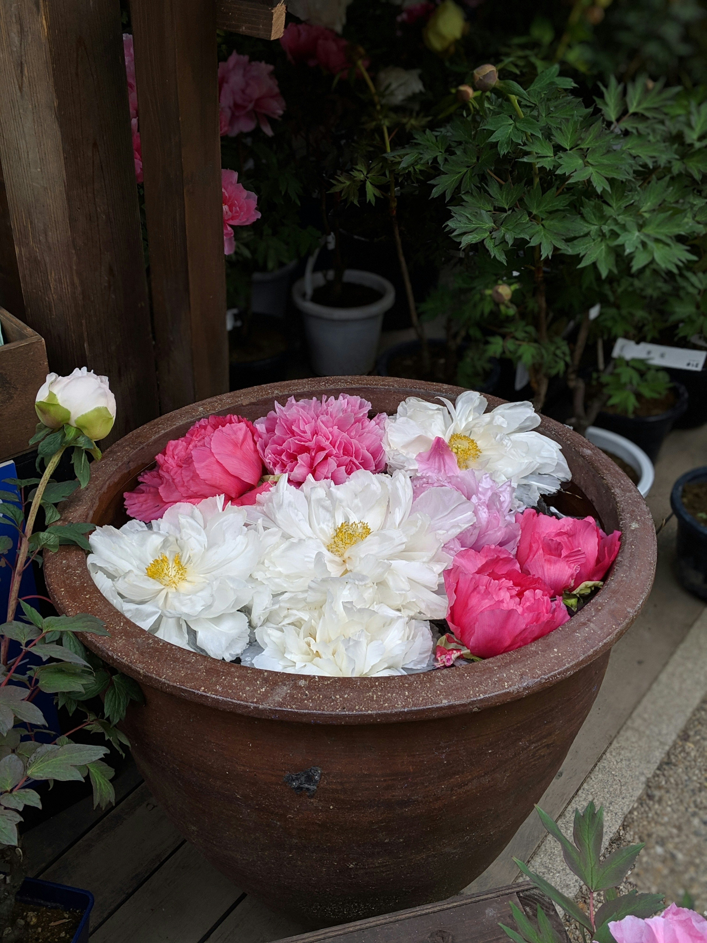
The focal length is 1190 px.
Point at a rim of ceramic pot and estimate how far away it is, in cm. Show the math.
Position in the image: (355, 692)
Edges: (49, 579), (648, 593)
Span in the image = √((648 − 49)² + (593 − 579)²) = 599 px
Real span ≈ 58.3 cm
Depth = focal length × real span / span in the image = 1190 × 58.3 / 599 = 115.8 cm
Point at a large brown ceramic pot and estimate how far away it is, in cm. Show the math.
Position in the image: (356, 731)
Edges: (125, 721), (592, 698)
Span in the image = √((592 − 125)² + (721 − 698)²) = 468 px
Real span ≈ 46.4 cm
Depth = focal length × real span / span in the image = 1190 × 46.4 / 468 = 118.0 cm
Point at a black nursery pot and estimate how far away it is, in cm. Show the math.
Position in the image: (434, 349)
Edges: (383, 352), (500, 374)
Span in the image = √((500 − 383)² + (374 − 352)²) = 119 px
Real span ≈ 22.4 cm
Depth = focal length × real span / span in the image = 1190 × 22.4 / 119 = 224.0 cm
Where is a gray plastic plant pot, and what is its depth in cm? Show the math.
Position in the image: (343, 325)
Edges: (330, 375), (358, 270)
Span in the image = √((358 − 330)² + (375 − 270)²) = 109 px
Real span ≈ 20.9 cm
Depth = focal length × real span / span in the image = 1190 × 20.9 / 109 = 228.2 cm
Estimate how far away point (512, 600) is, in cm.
117.8
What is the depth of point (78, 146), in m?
1.30
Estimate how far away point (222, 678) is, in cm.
112.5
